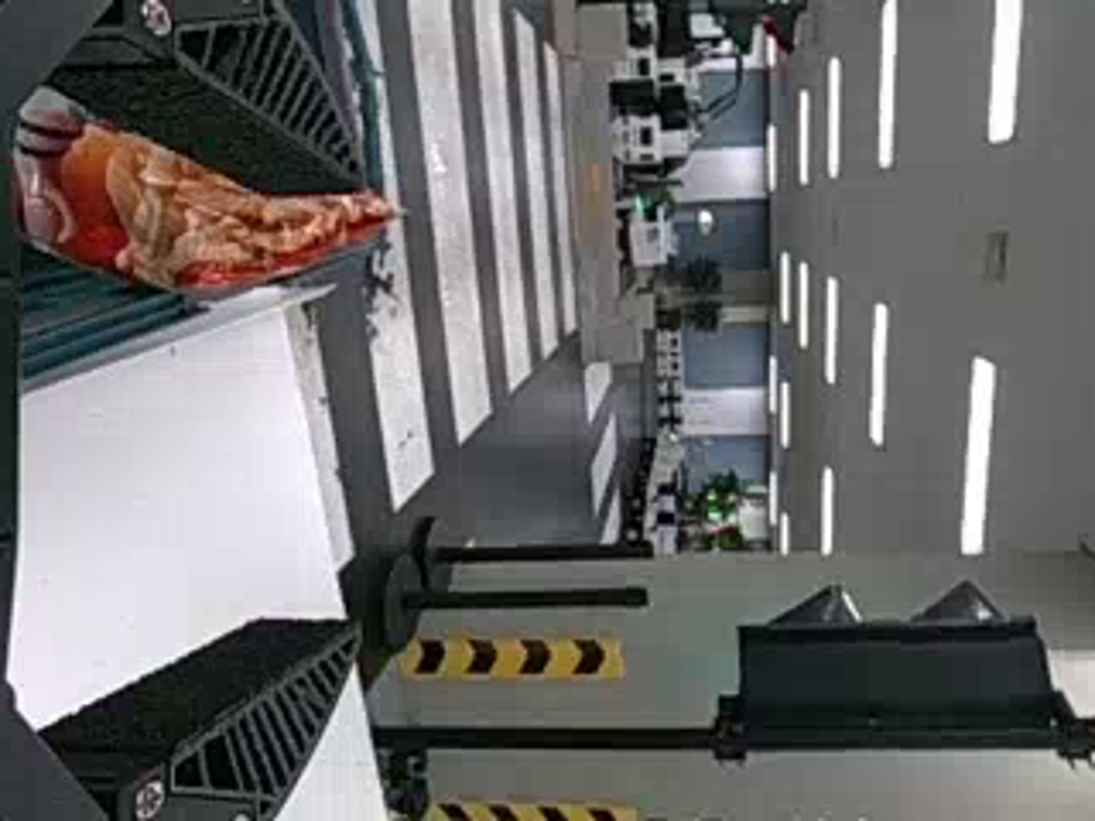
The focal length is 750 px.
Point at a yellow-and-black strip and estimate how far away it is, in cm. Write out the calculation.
Location: (556, 658)
Endpoints: (402, 660), (621, 660)
Apparent span = 621 - 402 = 219 px
Physical span ≈ 77.2 cm
Depth = focal length × physical span / apparent span = 750 × 77.2 / 219 = 264.4 cm
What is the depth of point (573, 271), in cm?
642.7
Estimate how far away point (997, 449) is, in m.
4.01
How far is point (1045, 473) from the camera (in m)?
3.46
